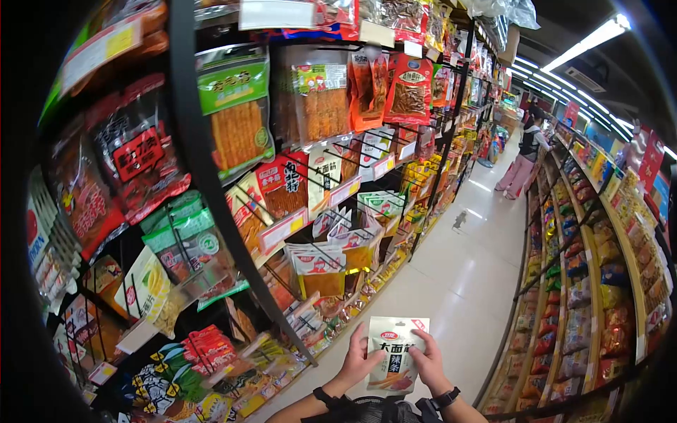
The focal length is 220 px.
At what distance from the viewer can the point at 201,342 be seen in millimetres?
423

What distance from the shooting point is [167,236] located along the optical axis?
0.35 meters

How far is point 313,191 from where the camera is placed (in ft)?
2.27

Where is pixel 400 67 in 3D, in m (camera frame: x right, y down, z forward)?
(0.136, -0.447, 0.549)

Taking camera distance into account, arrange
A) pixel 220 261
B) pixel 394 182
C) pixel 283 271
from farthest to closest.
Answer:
pixel 394 182
pixel 283 271
pixel 220 261

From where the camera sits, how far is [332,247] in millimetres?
798

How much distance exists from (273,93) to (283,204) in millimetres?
338

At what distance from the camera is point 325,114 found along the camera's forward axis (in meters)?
0.47

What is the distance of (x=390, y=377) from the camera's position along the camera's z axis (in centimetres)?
42.6

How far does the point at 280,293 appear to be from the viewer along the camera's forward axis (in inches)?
28.72

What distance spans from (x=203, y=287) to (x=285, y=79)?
552 mm

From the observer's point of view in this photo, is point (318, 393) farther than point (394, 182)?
No

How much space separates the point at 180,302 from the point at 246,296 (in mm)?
339

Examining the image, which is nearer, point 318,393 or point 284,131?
point 318,393

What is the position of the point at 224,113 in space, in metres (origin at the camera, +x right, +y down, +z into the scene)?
(-0.236, -0.180, 0.309)

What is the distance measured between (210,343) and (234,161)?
0.53 meters

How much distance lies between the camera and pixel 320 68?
40.1cm

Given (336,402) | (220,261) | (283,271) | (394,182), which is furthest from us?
(394,182)

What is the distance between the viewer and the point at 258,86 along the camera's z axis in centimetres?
33.3

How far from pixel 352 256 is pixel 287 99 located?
0.68 metres

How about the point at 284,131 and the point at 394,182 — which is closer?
the point at 284,131

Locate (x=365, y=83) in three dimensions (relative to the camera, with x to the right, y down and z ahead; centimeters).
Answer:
(2.8, -35.4, 51.6)

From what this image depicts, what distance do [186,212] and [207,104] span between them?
280mm
